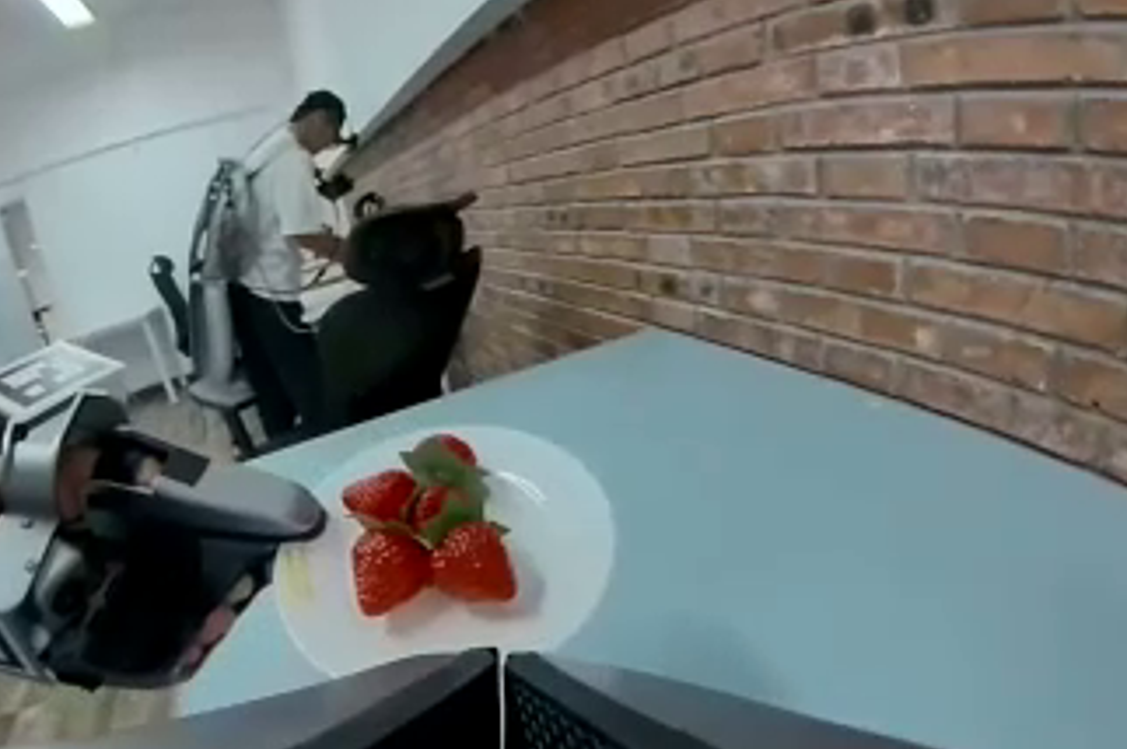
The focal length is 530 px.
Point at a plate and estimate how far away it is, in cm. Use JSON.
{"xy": [554, 516], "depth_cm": 23.2}
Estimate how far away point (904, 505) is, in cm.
39.7
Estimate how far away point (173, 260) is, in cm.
371.7
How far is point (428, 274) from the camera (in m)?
1.050
